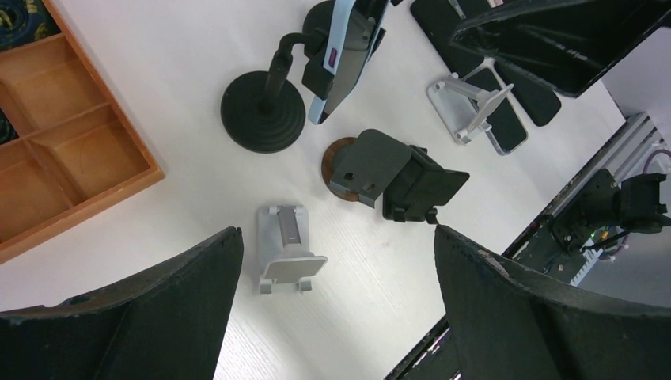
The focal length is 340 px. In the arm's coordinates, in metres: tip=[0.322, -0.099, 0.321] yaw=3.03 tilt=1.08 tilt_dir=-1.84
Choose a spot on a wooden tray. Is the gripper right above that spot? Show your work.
Wooden tray: pixel (77, 164)
Spot straight below the gripper: (270, 245)
Offset right in the picture: about -0.220 m
Offset up in the picture: about 0.091 m
Picture right, in the arm's axes = (cos(yaw), sin(yaw)) = (cos(3.03), sin(3.03)) = (-0.994, 0.111)
Picture up, in the arm's axes = (-sin(yaw), cos(yaw)) = (-0.111, -0.994)
Move = offset right * picture right + offset up * picture up = -0.220 * (-0.994, 0.111) + 0.091 * (-0.111, -0.994) = (0.209, -0.115) m
Goal = tip + move = (0.322, -0.099) + (0.209, -0.115) = (0.531, -0.214) m
Distance to move = sqrt(0.209^2 + (-0.115)^2) = 0.239 m
Lined up (within 0.02 m)? 0.239 >= 0.02, so no
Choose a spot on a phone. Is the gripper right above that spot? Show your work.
Phone: pixel (355, 23)
Spot straight below the gripper: (270, 245)
Offset right in the picture: about 0.030 m
Offset up in the picture: about 0.147 m
Picture right, in the arm's axes = (cos(yaw), sin(yaw)) = (cos(3.03), sin(3.03)) = (-0.994, 0.111)
Picture up, in the arm's axes = (-sin(yaw), cos(yaw)) = (-0.111, -0.994)
Move = offset right * picture right + offset up * picture up = 0.030 * (-0.994, 0.111) + 0.147 * (-0.111, -0.994) = (-0.046, -0.143) m
Goal = tip + move = (0.322, -0.099) + (-0.046, -0.143) = (0.276, -0.242) m
Distance to move = sqrt((-0.046)^2 + (-0.143)^2) = 0.150 m
Lined up (within 0.02 m)? 0.150 >= 0.02, so no
